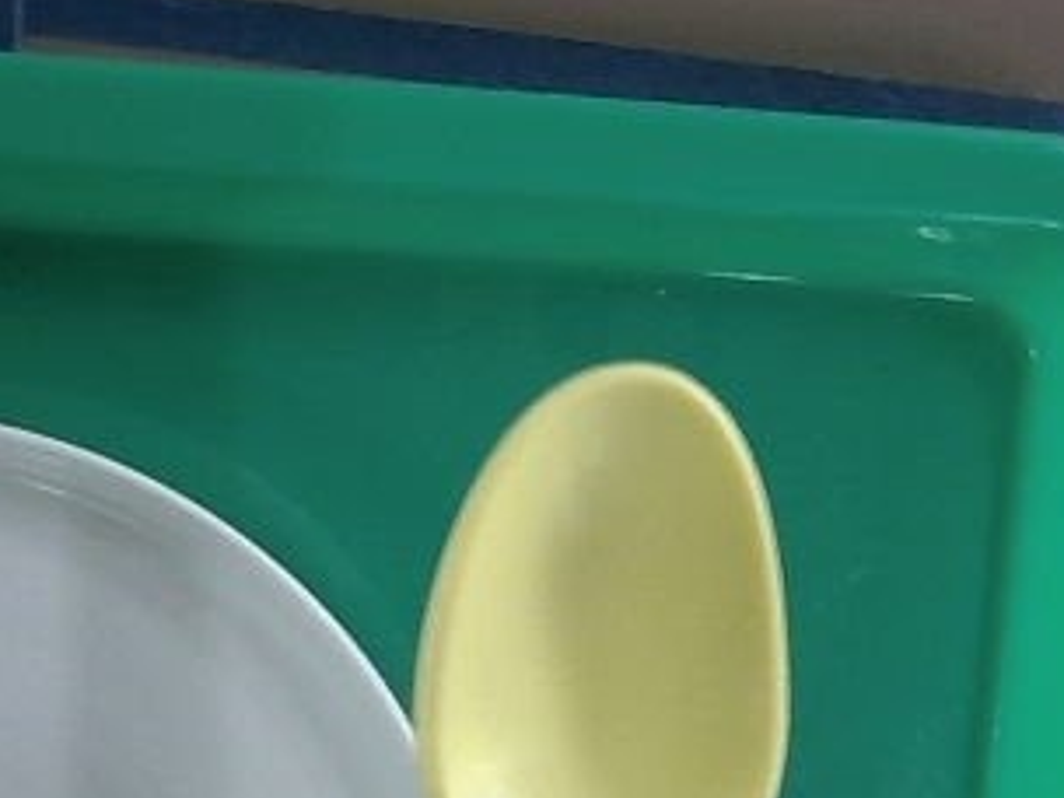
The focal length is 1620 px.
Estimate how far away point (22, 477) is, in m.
0.245
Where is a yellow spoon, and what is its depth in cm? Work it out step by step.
Position in the image: (603, 652)
Edge pixels: (421, 763), (782, 763)
Size in the image = 782 - 421 = 361 px
True size: about 3.5 cm
Depth = focal length * true size / size in the image = 1620 * 3.5 / 361 = 15.7 cm
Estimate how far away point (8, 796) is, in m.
0.254
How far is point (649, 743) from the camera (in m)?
0.157
